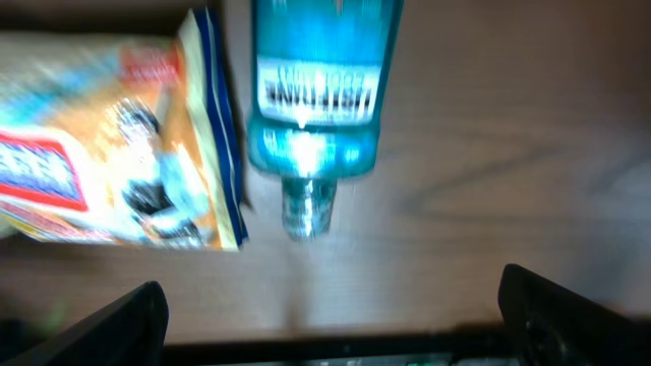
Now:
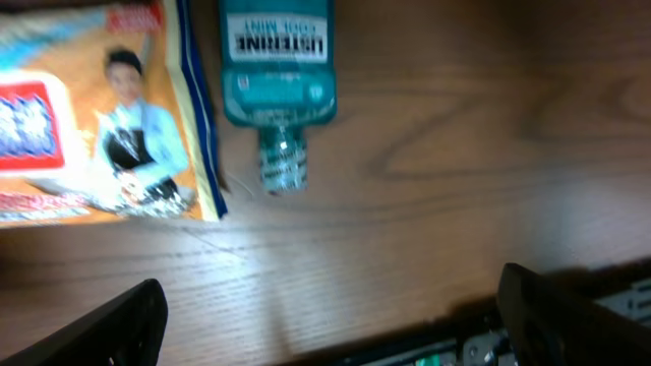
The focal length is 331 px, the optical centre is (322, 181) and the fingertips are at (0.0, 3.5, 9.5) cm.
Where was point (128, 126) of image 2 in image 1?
[147, 179]
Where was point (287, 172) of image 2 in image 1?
[308, 222]
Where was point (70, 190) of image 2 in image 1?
[96, 227]
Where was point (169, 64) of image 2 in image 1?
[191, 109]
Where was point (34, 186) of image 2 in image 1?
[64, 220]
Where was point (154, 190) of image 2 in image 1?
[174, 230]
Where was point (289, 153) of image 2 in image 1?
[313, 206]
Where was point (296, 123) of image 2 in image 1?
[326, 178]
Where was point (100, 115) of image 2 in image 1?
[118, 168]
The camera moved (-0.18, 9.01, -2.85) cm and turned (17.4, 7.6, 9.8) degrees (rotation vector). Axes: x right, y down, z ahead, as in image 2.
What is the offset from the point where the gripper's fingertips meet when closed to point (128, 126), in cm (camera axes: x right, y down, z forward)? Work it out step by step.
In image 1: (147, 179)
Lens distortion: small
Without the rotation = (147, 179) rotated by (-17.4, -7.6, -9.8) degrees = (84, 326)
Disparity in y = 326 − 126 = 200 px
Pixels from centre = 326 − 181 = 145 px
Depth = (focal length × move down − pixels from centre × move ahead) ÷ disparity = (331 × 9.01 − 145 × (-2.85)) ÷ 200 = (2982.31 − (-413.25)) ÷ 200 = 3395.56 ÷ 200 = 17.0 cm
Right of the camera = (x − centre x) × depth ÷ focal length = (128 − 322) × 17.0 ÷ 331 = -10.0 cm
Down from the camera = (y − centre y) × depth ÷ focal length = (126 − 181) × 17.0 ÷ 331 = -2.8 cm
From the fingertips = (right, down, depth) − fingertips = (-10.0, -2.8, 17.0) − (0.0, 3.5, 9.5) = (-10.0, -6.3, 7.5) cm
Between the fingers? no
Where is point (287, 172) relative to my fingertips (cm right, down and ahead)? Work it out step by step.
In image 1: (308, 222)
Lens distortion: small
Without the rotation = (308, 222) rotated by (-17.4, -7.6, -9.8) degrees = (277, 339)
Disparity in y = 339 − 172 = 167 px
Pixels from centre = 339 − 181 = 158 px
Depth = (focal length × move down − pixels from centre × move ahead) ÷ disparity = (331 × 9.01 − 158 × (-2.85)) ÷ 167 = (2982.31 − (-450.3)) ÷ 167 = 3432.61 ÷ 167 = 20.6 cm
Right of the camera = (x − centre x) × depth ÷ focal length = (287 − 322) × 20.6 ÷ 331 = -2.2 cm
Down from the camera = (y − centre y) × depth ÷ focal length = (172 − 181) × 20.6 ÷ 331 = -0.6 cm
From the fingertips = (right, down, depth) − fingertips = (-2.2, -0.6, 20.6) − (0.0, 3.5, 9.5) = (-2.2, -4.1, 11.1) cm
Between the fingers? no
